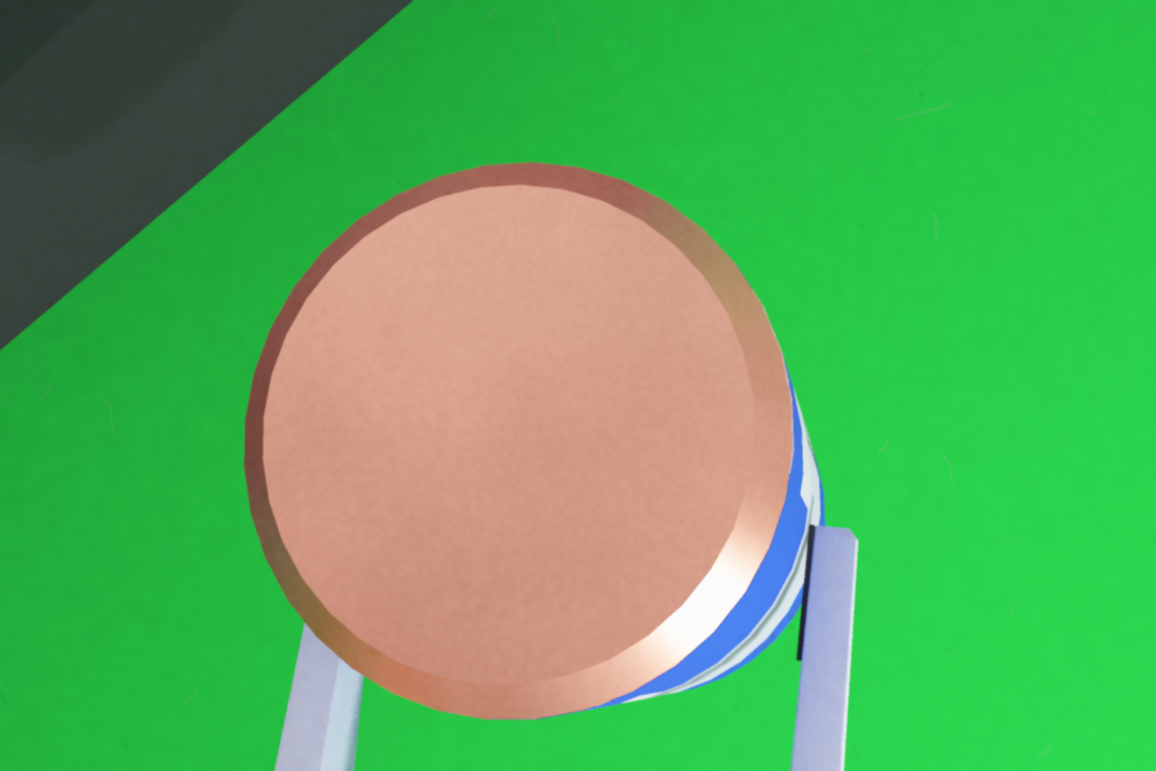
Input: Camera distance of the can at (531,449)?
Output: 182 millimetres
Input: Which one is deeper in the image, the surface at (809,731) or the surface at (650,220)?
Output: the surface at (809,731)
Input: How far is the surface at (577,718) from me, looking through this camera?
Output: 470 millimetres
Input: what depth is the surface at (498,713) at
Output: 182 millimetres
